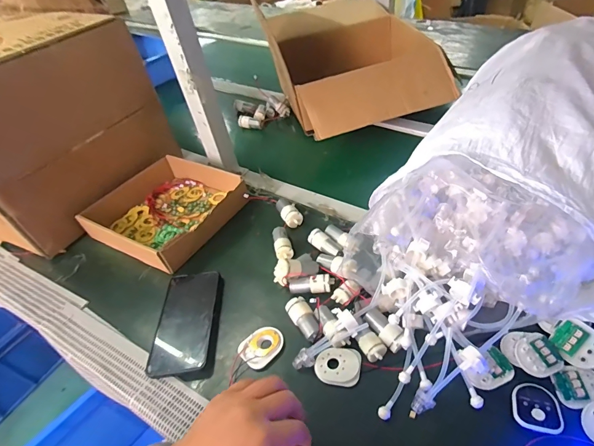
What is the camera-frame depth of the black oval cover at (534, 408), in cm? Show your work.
Opposite edges: (511, 409), (560, 409)
Real span across the view ≈ 5.5 cm
Apparent span = 560 - 511 = 49 px
Focal length ≈ 360 px
Distance = focal length · real span / apparent span = 360 · 5.5 / 49 = 40.4 cm
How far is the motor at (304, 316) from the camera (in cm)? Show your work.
Opposite edges: (291, 298), (317, 338)
Real span across the view ≈ 6.5 cm
Apparent span = √((317 - 291)² + (338 - 298)²) = 48 px
Distance = focal length · real span / apparent span = 360 · 6.5 / 48 = 48.8 cm
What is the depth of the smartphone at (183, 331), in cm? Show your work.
Opposite edges: (203, 272), (173, 376)
Real span across the view ≈ 15.3 cm
Apparent span = √((203 - 173)² + (376 - 272)²) = 108 px
Distance = focal length · real span / apparent span = 360 · 15.3 / 108 = 51.0 cm
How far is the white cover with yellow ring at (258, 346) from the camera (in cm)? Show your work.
Opposite edges: (278, 329), (245, 362)
Real span across the view ≈ 6.3 cm
Apparent span = √((278 - 245)² + (362 - 329)²) = 47 px
Distance = focal length · real span / apparent span = 360 · 6.3 / 47 = 48.3 cm
